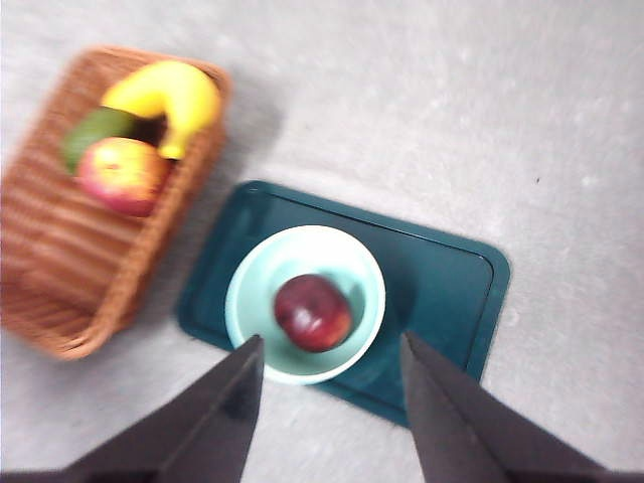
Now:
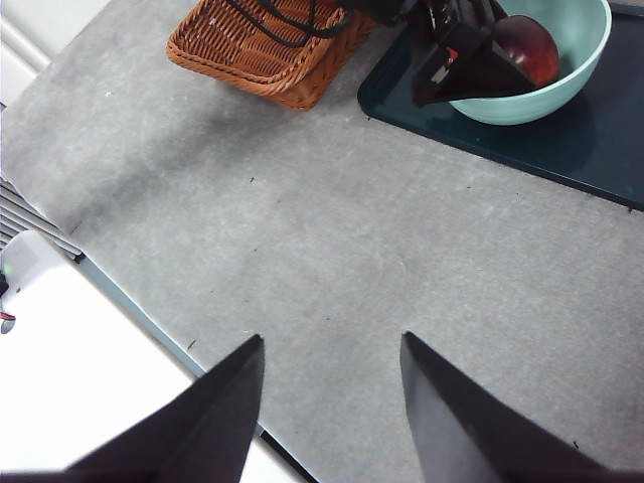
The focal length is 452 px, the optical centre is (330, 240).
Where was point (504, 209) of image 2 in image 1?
[328, 446]
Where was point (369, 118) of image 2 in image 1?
[193, 339]
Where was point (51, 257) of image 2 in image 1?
out of view
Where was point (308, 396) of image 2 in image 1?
out of view
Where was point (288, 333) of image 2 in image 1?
out of view
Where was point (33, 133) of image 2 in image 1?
out of view
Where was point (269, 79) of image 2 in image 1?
[72, 344]
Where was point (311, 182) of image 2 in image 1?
hidden
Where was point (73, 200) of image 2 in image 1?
out of view
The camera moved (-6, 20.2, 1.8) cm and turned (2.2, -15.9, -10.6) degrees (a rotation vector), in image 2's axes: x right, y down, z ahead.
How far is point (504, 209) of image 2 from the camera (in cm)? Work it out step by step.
In image 1: (328, 446)
Lens distortion: small
Corrected for the turn = (328, 446) rotated by (-2.2, 15.9, 10.6) degrees = (415, 481)
Parallax in y = 481 − 209 = 272 px
Pixels from centre = 481 − 240 = 241 px
Depth = (focal length × move down − pixels from centre × move ahead) / parallax = (452 × 20.2 − 241 × 1.8) / 272 = (9130.4 − 433.8) / 272 = 8696.6 / 272 = 32.0 cm
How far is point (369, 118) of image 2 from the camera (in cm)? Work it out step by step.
In image 1: (193, 339)
Lens distortion: small
Corrected for the turn = (193, 339) rotated by (-2.2, 15.9, 10.6) degrees = (305, 338)
Parallax in y = 338 − 118 = 220 px
Pixels from centre = 338 − 240 = 98 px
Depth = (focal length × move down − pixels from centre × move ahead) / parallax = (452 × 20.2 − 98 × 1.8) / 220 = (9130.4 − 176.4) / 220 = 8954 / 220 = 40.7 cm
